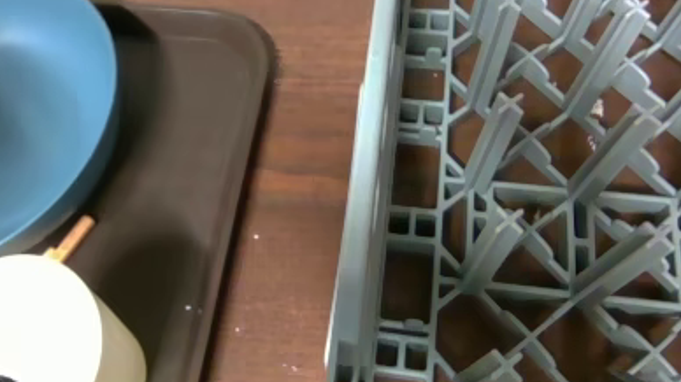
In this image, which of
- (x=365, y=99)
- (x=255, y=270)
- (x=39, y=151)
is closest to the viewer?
(x=365, y=99)

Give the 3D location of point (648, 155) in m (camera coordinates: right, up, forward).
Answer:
(0.158, 0.018, 0.306)

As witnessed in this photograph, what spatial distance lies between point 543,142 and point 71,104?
0.281 metres

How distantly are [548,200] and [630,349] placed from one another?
81 millimetres

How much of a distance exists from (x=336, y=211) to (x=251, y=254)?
0.053 meters

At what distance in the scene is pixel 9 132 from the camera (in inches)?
13.44

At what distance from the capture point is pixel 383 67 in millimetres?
238

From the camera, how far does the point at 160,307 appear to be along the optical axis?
294 mm

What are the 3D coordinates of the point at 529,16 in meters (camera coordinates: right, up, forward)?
(0.114, 0.106, 0.362)

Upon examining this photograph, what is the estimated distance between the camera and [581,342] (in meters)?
0.279

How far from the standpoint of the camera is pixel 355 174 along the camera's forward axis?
21.7 cm

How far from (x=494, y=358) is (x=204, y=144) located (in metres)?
0.198

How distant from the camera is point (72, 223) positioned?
315mm

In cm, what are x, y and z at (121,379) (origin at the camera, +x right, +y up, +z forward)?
(-9.5, -8.2, 23.6)

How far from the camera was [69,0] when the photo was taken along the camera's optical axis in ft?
1.081

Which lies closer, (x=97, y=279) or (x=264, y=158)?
(x=97, y=279)

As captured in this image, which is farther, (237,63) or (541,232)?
(237,63)

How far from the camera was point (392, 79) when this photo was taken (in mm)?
260

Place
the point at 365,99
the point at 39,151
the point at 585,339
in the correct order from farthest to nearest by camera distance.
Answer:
the point at 39,151 > the point at 585,339 > the point at 365,99

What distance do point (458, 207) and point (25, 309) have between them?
0.210 metres

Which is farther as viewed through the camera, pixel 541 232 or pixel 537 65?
pixel 537 65

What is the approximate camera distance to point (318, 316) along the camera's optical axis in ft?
0.961
